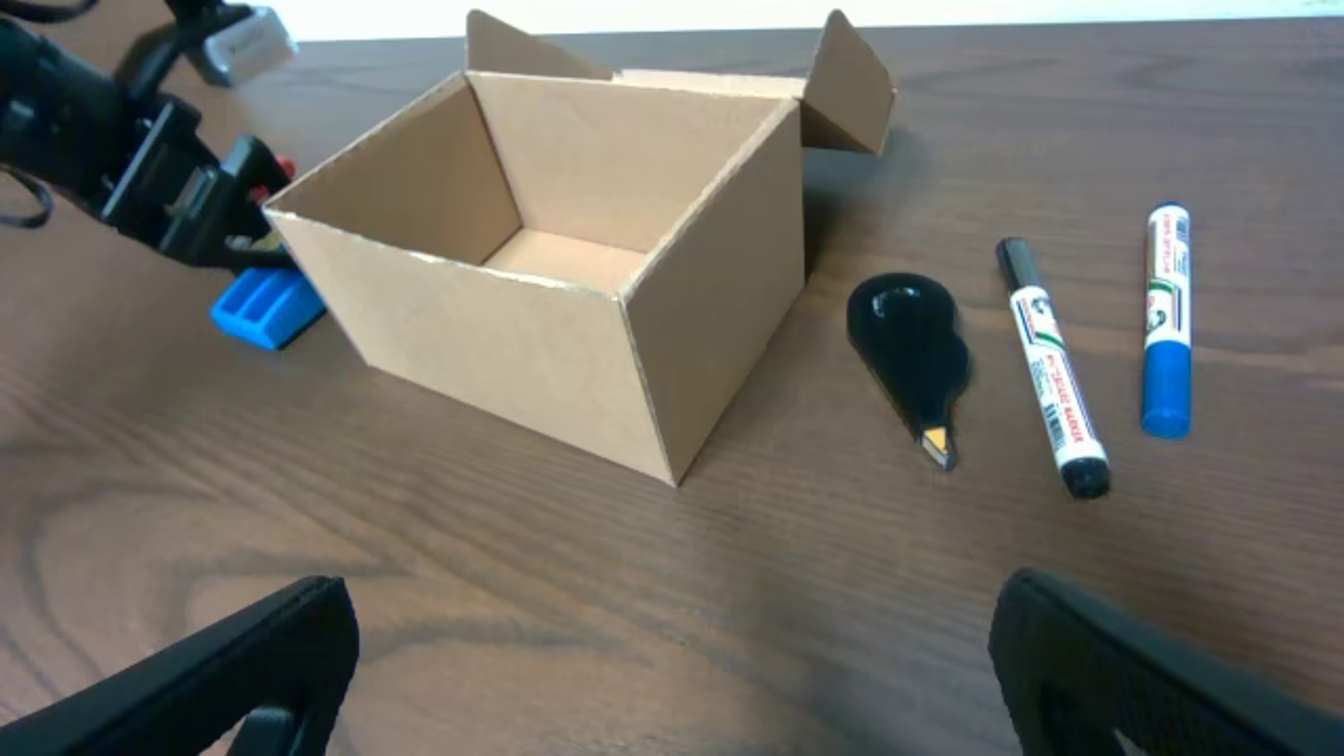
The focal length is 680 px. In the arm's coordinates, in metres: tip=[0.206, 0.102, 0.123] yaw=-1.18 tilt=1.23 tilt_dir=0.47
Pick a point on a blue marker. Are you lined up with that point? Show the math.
Blue marker: at (1168, 221)
Spot straight below the gripper: below the image
Error right in the image ≈ 0.208 m
Error up in the image ≈ 0.228 m
Image right, in the arm's axes = (cos(yaw), sin(yaw)) = (cos(-1.18), sin(-1.18)) = (0.381, -0.925)
Image up, in the arm's axes = (-sin(yaw), cos(yaw)) = (0.925, 0.381)
Move = error right × image right + error up × image up = 0.208 × (0.381, -0.925) + 0.228 × (0.925, 0.381) = (0.290, -0.106) m
Goal = tip + move = (0.206, 0.102) + (0.290, -0.106) = (0.496, -0.004) m
Distance to move = √(0.290² + (-0.106)²) = 0.309 m
Lined up (within 0.02 m)? 0.309 ≥ 0.02, so no
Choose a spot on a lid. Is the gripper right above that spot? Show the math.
Lid: at (847, 95)
Spot straight below the gripper: below the image
Error right in the image ≈ 0.070 m
Error up in the image ≈ 0.259 m
Image right, in the arm's axes = (cos(yaw), sin(yaw)) = (cos(-1.18), sin(-1.18)) = (0.381, -0.925)
Image up, in the arm's axes = (-sin(yaw), cos(yaw)) = (0.925, 0.381)
Move = error right × image right + error up × image up = 0.070 × (0.381, -0.925) + 0.259 × (0.925, 0.381) = (0.266, 0.034) m
Goal = tip + move = (0.206, 0.102) + (0.266, 0.034) = (0.472, 0.136) m
Distance to move = √(0.266² + 0.034²) = 0.268 m
Lined up (within 0.02 m)? 0.268 ≥ 0.02, so no
